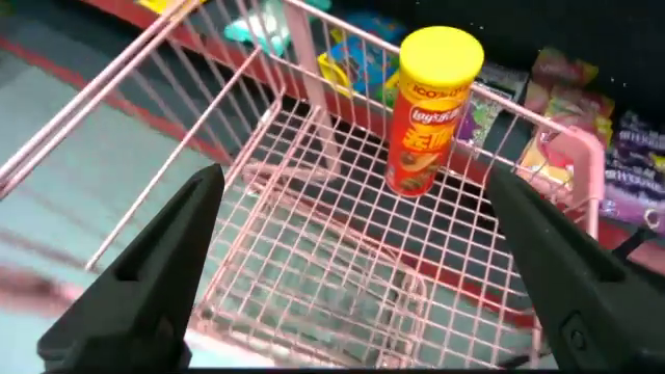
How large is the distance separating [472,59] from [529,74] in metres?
0.527

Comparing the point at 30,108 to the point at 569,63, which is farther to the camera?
the point at 30,108

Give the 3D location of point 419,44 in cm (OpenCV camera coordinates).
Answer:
(7.6, -13.0, 28.8)

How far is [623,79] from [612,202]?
267 millimetres

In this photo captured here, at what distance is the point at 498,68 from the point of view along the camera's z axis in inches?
27.50

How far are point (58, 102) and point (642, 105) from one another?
1.760 metres

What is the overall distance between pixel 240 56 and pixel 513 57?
0.561 meters

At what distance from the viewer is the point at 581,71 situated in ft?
2.149

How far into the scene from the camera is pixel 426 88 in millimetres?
281

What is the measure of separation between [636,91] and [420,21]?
17.32 inches

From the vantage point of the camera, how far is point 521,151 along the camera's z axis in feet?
1.970

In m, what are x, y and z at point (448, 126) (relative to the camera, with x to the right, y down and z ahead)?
(0.113, -0.066, 0.324)

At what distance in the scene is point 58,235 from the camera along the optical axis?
102.3cm

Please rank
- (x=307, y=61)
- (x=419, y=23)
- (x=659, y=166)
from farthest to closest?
1. (x=419, y=23)
2. (x=659, y=166)
3. (x=307, y=61)

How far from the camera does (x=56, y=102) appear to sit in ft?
4.161

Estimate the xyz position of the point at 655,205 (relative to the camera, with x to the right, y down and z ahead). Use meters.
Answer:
(0.527, 0.016, 0.546)

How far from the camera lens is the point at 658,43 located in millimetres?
575

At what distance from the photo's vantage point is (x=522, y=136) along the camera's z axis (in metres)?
0.615

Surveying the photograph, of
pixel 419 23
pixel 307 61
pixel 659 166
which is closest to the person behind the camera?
pixel 307 61

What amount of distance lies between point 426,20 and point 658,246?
58.2 centimetres

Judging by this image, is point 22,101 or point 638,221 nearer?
point 638,221

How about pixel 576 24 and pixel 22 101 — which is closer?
pixel 576 24

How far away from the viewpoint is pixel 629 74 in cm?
62.8
